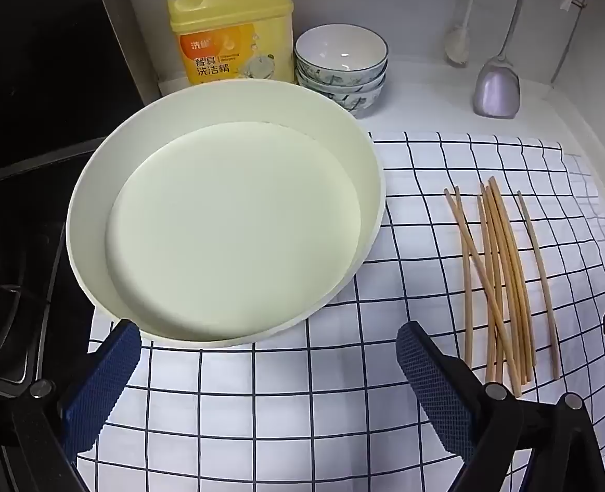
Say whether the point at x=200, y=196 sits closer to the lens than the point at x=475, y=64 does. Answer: Yes.
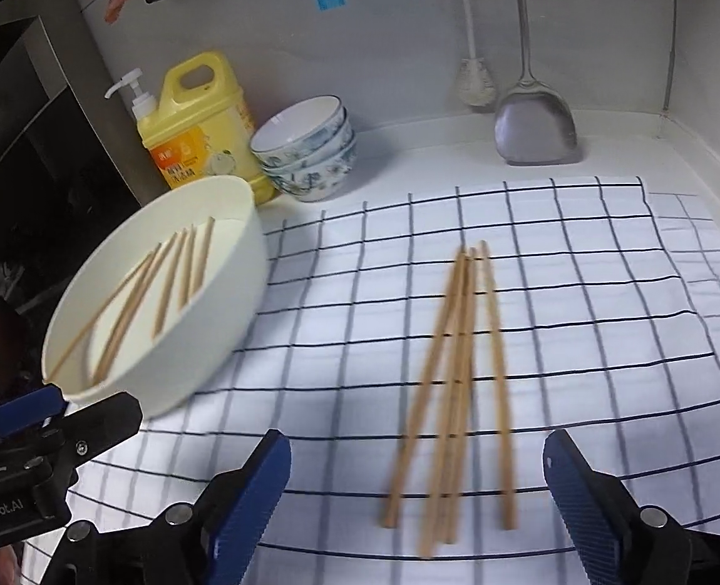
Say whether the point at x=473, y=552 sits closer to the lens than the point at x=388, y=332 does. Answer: Yes.
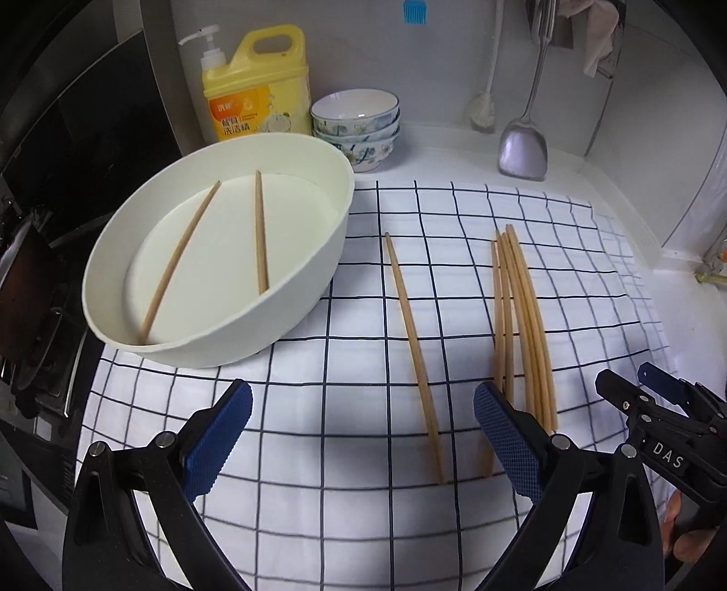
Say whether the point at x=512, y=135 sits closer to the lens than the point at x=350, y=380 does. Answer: No.
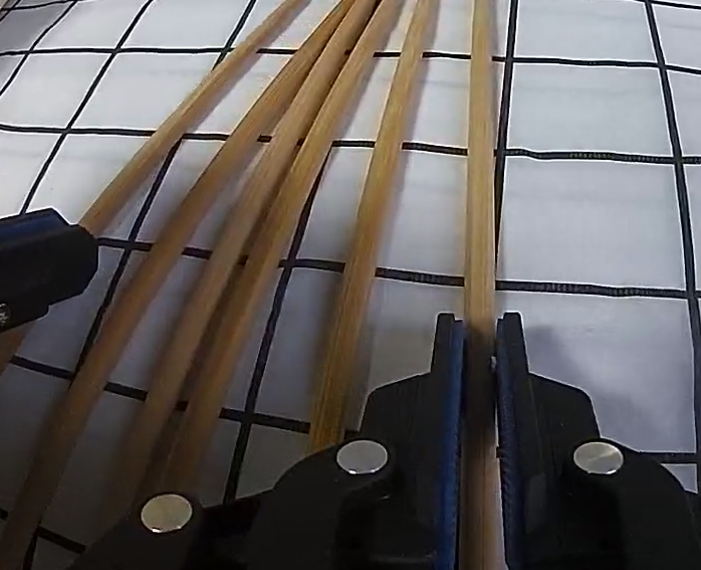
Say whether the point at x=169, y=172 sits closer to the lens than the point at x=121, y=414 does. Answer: No.
